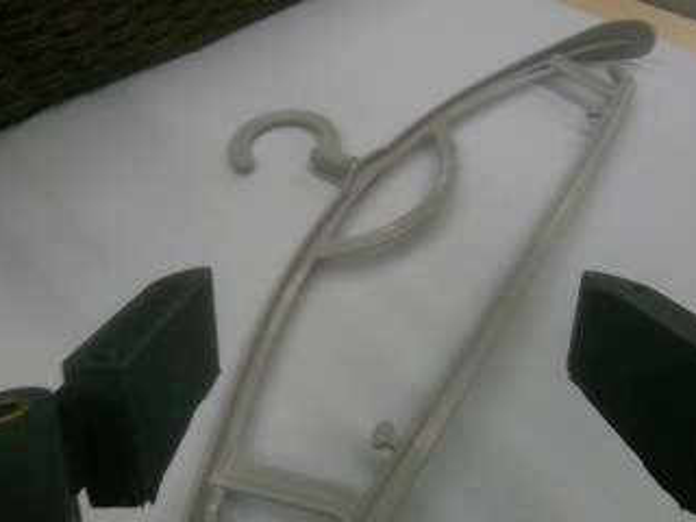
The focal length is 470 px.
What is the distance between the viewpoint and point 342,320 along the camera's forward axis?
0.21 m

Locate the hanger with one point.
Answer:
(412, 283)

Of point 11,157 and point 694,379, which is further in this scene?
point 11,157

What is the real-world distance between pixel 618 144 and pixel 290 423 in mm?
240

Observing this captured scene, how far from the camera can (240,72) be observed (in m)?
0.33

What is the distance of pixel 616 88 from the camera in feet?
0.94

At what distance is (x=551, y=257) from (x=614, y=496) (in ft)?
0.34

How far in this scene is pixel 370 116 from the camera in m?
0.30

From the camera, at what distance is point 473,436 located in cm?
17.9

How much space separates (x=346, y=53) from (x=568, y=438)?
28.3cm

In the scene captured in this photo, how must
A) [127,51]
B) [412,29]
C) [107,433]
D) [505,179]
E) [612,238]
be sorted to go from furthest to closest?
[412,29] > [127,51] > [505,179] > [612,238] > [107,433]

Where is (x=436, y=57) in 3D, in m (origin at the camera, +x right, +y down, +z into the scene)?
(0.062, -0.144, 0.334)

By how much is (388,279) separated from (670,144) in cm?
19.2

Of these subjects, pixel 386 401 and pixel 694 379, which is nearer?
pixel 694 379

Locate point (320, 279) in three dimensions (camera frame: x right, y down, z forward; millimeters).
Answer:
(-13, 9, 224)

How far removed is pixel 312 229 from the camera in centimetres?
23.0

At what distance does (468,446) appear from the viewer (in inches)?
6.96

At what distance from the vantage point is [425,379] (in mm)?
193
